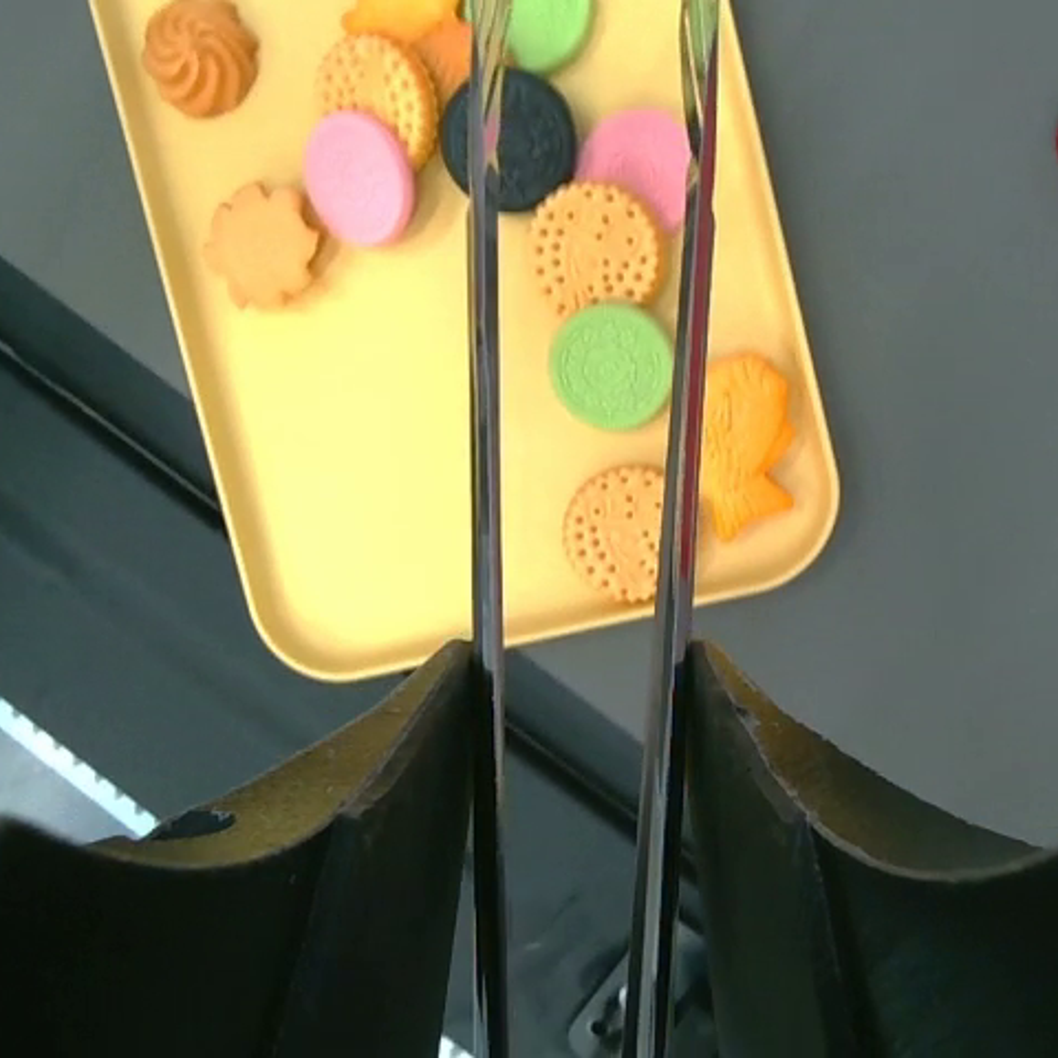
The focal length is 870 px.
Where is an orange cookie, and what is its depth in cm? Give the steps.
Position in the image: (594, 241)
Opposite edges: (586, 183), (603, 299)
Apparent size = sqrt((603 - 586)^2 + (299 - 183)^2) = 117 px
Real size: about 3.8 cm
Distance from the camera = focal length * real size / apparent size = 870 * 3.8 / 117 = 28.3 cm
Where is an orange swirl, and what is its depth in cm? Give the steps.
Position in the image: (201, 54)
Opposite edges: (142, 58), (256, 58)
Apparent size = 256 - 142 = 114 px
Real size: about 4.2 cm
Distance from the camera = focal length * real size / apparent size = 870 * 4.2 / 114 = 32.1 cm
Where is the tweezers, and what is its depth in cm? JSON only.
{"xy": [486, 739], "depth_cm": 13.2}
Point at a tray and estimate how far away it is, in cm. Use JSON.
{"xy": [329, 397], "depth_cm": 32.6}
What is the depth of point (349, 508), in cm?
32.9
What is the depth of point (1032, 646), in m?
0.302
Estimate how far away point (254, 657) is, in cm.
34.1
